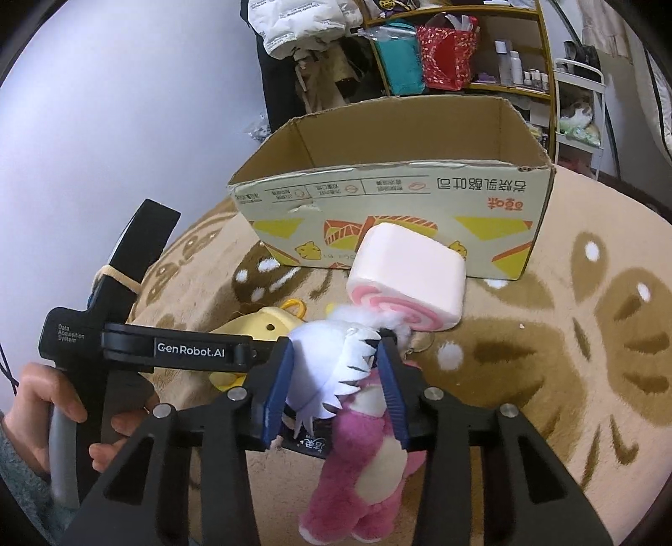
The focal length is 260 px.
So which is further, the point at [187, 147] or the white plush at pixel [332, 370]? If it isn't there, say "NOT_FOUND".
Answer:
The point at [187, 147]
